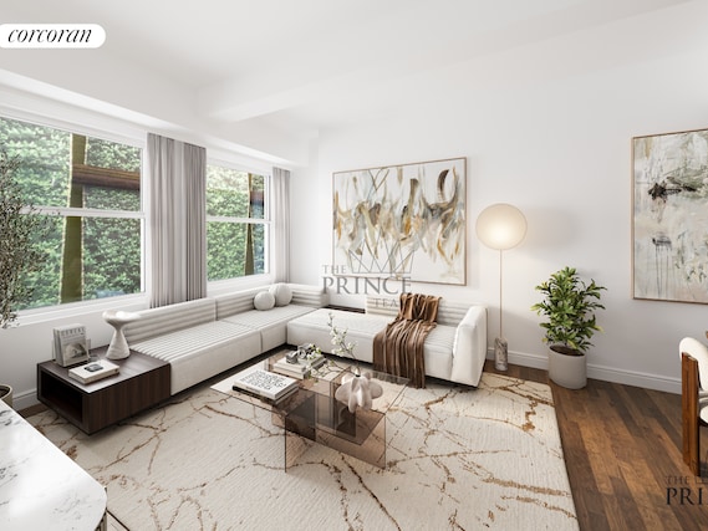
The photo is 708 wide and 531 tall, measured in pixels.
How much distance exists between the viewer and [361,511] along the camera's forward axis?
157 centimetres

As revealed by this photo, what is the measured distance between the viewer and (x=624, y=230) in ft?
8.96

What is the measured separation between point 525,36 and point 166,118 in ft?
9.99

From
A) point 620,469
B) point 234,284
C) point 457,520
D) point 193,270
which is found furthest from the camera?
point 234,284

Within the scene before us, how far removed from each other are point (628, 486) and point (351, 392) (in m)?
1.61

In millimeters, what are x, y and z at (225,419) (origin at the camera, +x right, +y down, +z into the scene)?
(-956, 1159, 2394)

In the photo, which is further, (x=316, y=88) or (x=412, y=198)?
(x=412, y=198)

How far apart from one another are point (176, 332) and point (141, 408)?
3.09ft

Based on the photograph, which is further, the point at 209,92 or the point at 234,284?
the point at 234,284

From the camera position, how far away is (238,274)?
4.46 meters

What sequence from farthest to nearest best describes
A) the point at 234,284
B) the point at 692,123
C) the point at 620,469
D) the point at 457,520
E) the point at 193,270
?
the point at 234,284 > the point at 193,270 > the point at 692,123 > the point at 620,469 > the point at 457,520

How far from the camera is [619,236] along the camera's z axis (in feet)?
9.03

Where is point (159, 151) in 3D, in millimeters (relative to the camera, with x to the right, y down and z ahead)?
(-1997, -1183, 3331)

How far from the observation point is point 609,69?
2735 mm

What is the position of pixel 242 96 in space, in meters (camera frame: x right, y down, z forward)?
(-1.03, -1.57, 2.96)

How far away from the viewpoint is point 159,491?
173 centimetres

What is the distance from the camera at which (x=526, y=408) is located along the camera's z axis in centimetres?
242

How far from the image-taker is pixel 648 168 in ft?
8.58

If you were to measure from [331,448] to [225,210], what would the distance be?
11.0ft

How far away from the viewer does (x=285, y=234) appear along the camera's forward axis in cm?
490

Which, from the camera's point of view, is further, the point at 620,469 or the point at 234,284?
the point at 234,284

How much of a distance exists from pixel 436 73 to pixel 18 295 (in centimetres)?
359

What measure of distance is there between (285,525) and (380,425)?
2.43 feet
